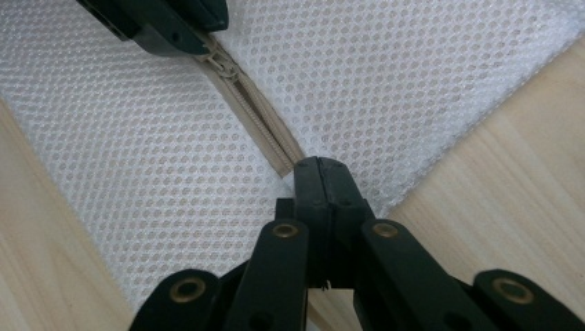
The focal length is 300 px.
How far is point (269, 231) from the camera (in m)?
0.068
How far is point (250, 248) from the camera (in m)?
0.111
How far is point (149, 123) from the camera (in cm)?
12.1
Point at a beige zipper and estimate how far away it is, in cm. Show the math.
Pixel: (266, 128)
Edges: (237, 115), (263, 97)
Size in pixels = sqrt((263 - 237)^2 + (115 - 97)^2) = 32 px
True size: about 1.2 cm
Depth = focal length * true size / size in pixels = 300 * 1.2 / 32 = 11.2 cm
